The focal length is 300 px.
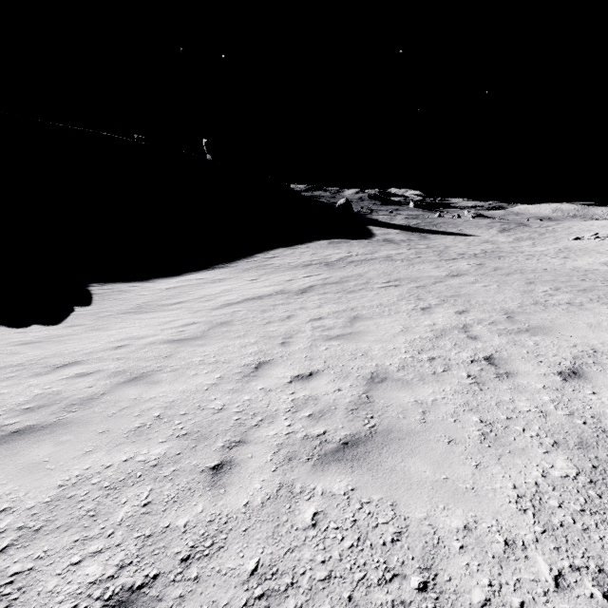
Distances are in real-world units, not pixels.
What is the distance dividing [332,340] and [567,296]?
8.23 m

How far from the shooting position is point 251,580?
2.04 meters

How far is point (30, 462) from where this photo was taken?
3.29 meters

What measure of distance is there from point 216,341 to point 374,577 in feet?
20.3

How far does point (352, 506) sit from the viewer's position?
2.58 meters

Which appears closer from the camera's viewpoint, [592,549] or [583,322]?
[592,549]

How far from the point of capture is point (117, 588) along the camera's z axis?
202cm

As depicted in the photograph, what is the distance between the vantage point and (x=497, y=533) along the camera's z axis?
2.29 meters

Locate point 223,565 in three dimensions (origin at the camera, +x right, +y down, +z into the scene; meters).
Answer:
(-0.57, 1.85, 2.15)

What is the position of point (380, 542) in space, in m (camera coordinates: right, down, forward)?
(0.57, 1.78, 2.26)

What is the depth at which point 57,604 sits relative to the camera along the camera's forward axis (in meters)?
1.93

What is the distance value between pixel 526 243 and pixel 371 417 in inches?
1472

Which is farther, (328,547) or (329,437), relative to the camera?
(329,437)

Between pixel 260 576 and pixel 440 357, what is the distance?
4.62 metres

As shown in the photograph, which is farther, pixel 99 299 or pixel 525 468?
pixel 99 299

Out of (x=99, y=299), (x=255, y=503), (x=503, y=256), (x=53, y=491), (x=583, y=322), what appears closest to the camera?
(x=255, y=503)

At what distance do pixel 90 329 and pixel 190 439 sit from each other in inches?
335

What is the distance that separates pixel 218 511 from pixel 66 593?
103 centimetres

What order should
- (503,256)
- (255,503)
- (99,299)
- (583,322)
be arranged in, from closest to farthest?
(255,503) < (583,322) < (99,299) < (503,256)

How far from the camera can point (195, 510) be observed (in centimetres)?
262

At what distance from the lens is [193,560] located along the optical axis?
7.22 feet

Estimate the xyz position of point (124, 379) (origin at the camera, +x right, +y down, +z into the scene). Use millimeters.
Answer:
(-3164, 1334, 5371)

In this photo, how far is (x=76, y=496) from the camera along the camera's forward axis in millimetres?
2811
